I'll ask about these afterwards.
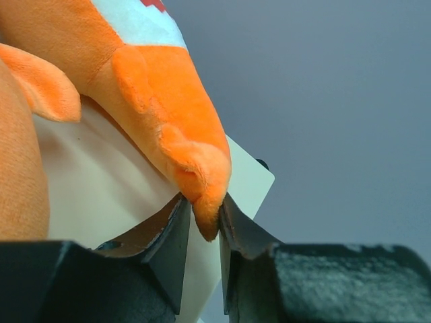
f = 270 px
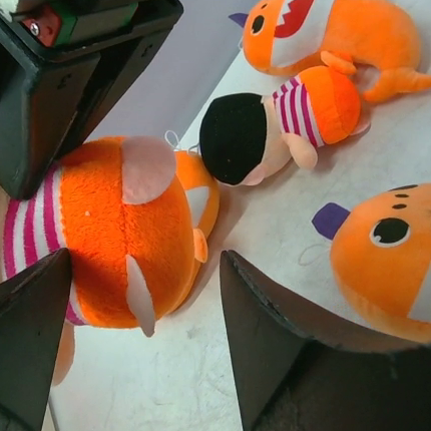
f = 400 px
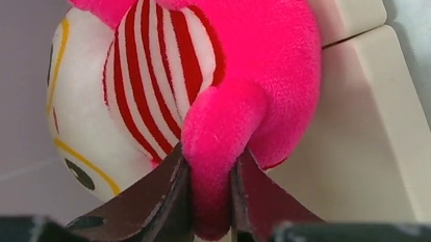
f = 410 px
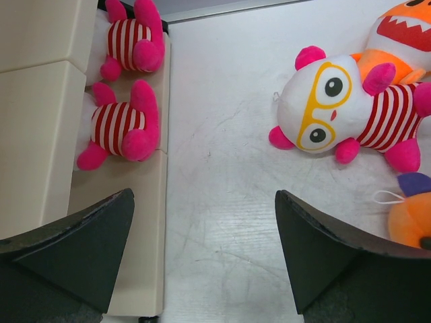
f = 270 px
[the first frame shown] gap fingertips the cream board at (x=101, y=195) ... 5.8cm
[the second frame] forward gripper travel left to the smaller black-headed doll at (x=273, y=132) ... 24.9cm
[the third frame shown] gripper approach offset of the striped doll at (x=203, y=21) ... 2.3cm
